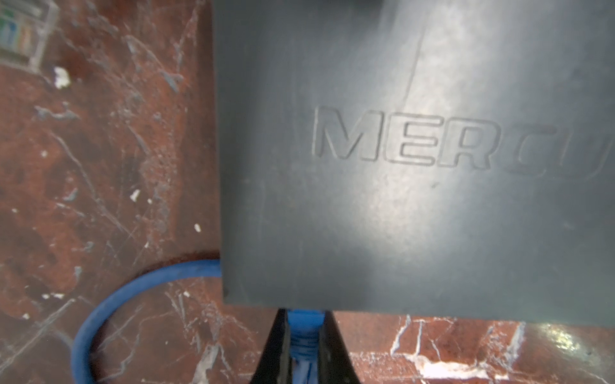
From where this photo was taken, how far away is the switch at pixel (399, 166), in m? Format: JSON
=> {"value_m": 0.062}
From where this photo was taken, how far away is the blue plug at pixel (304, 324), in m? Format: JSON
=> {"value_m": 0.078}
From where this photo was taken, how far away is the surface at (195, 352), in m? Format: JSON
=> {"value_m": 0.103}
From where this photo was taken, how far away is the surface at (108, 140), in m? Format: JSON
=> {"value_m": 0.078}
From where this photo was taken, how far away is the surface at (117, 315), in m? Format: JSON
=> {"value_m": 0.098}
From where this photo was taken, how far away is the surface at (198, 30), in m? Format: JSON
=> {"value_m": 0.070}
